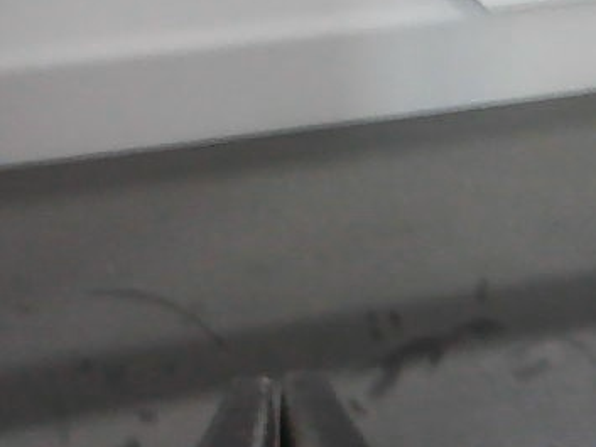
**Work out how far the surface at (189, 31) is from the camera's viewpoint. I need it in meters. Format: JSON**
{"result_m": 1.009}

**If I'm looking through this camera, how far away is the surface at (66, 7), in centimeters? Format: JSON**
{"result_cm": 96.8}

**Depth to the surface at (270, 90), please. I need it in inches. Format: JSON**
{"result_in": 41.7}

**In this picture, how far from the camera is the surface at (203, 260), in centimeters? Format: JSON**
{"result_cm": 71.2}

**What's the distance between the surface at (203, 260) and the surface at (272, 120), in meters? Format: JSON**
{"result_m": 0.402}

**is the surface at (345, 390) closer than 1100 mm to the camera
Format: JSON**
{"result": true}

